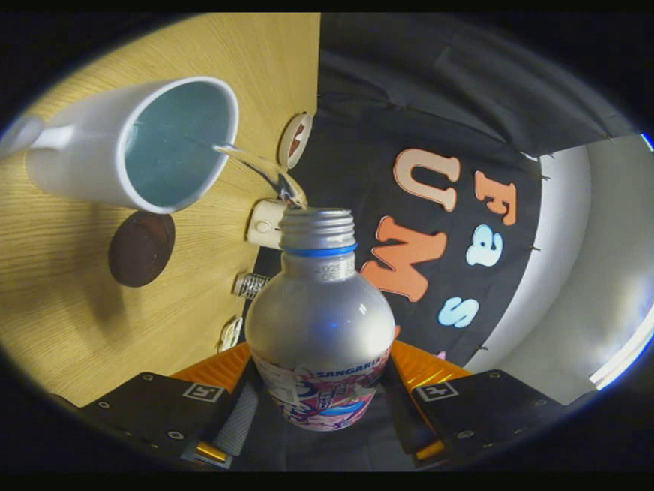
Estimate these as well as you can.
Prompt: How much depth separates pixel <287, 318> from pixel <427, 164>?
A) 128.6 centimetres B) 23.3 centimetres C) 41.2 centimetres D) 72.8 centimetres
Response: D

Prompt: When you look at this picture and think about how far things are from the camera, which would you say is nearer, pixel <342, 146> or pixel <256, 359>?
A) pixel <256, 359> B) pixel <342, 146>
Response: A

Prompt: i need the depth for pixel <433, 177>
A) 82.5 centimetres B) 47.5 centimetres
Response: A

